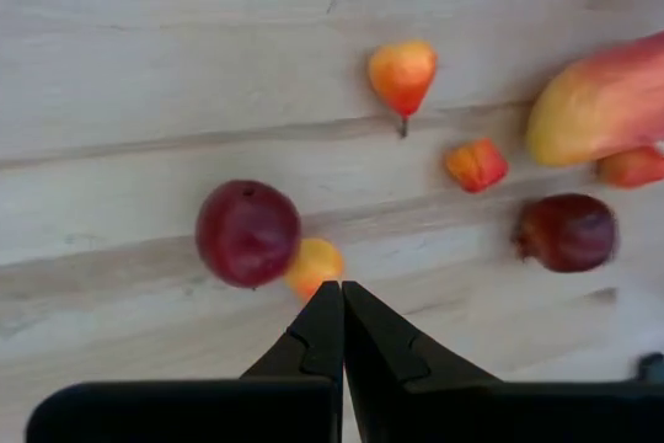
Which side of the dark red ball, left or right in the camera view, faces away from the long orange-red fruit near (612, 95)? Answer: Left.
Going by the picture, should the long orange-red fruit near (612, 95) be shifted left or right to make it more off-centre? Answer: Right.
